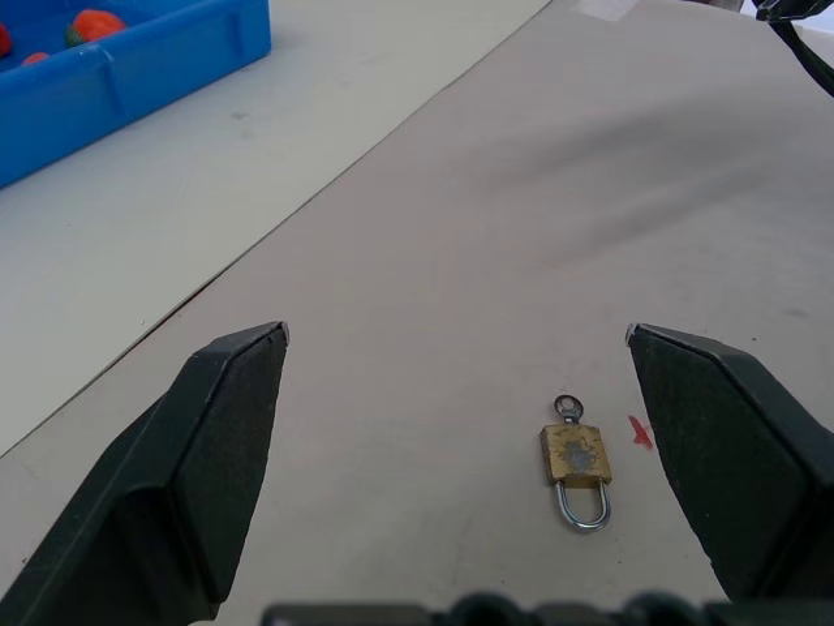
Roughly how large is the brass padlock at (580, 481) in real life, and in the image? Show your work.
Physical span ≈ 5.4 cm
Edges: (557, 398), (594, 529)
Span in pixels = √((594 − 557)² + (529 − 398)²) = 136 px
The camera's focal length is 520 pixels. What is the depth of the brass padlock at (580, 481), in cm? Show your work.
Depth = focal length × physical span ÷ span in pixels = 520 × 5.4 ÷ 136 = 20.6 cm
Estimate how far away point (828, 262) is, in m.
0.270
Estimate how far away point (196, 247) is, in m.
0.280
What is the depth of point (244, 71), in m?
0.438
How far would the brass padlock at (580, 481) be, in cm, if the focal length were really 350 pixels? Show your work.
Depth = focal length × physical span ÷ span in pixels = 350 × 5.4 ÷ 136 = 13.9 cm
